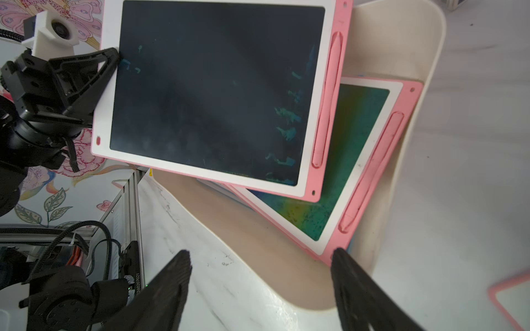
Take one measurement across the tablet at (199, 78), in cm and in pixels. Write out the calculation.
Actual size ≈ 23.8 cm
Opposite edges: (119, 65), (335, 101)
Size in pixels = √((335 - 119)² + (101 - 65)²) = 219 px
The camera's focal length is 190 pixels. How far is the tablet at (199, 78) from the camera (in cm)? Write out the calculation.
Depth = focal length · actual size / size in pixels = 190 · 23.8 / 219 = 20.6 cm
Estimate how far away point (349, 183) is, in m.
0.18
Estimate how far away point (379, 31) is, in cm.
18.0
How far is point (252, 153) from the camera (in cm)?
18.7
